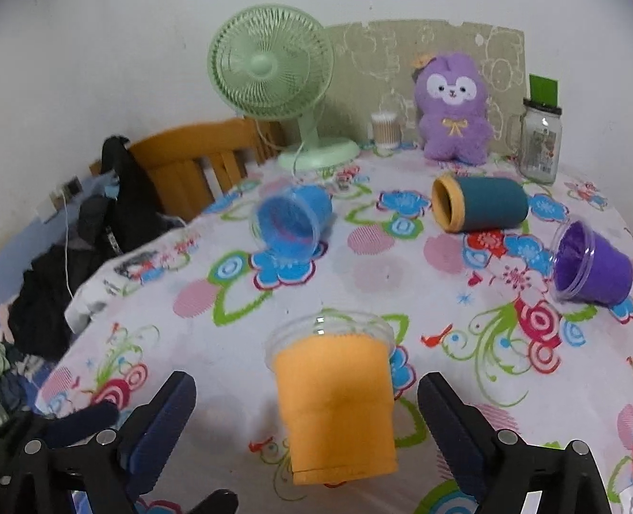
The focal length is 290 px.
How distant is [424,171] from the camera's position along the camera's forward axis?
453 mm

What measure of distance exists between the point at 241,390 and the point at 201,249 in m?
0.233

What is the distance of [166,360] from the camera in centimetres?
22.7

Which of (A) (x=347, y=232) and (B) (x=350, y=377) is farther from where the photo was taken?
(A) (x=347, y=232)

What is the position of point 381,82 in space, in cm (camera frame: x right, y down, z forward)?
(13.7, -36.9, 52.6)

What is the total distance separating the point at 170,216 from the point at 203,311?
0.859 meters

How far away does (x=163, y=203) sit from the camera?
96.5cm

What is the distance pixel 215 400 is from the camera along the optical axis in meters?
0.189

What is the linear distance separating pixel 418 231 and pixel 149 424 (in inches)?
12.03

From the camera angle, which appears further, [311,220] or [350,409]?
[311,220]

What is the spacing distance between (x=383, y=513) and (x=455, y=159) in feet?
1.763

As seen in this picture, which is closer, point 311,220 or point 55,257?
point 311,220

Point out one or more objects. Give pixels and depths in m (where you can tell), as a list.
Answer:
- green fan [275,78]: 0.400 m
- purple plush toy [451,107]: 0.421 m
- wooden chair [199,169]: 0.825 m
- orange sleeve [332,407]: 0.120 m
- purple cup [594,269]
- cotton-swab holder [385,131]: 0.547 m

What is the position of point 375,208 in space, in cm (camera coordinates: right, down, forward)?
(7.6, -6.4, 37.1)

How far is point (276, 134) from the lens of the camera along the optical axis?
664 millimetres

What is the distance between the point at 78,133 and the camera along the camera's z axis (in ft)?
2.995

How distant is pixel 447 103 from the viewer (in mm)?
424

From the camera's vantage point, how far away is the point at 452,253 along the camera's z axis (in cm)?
27.4
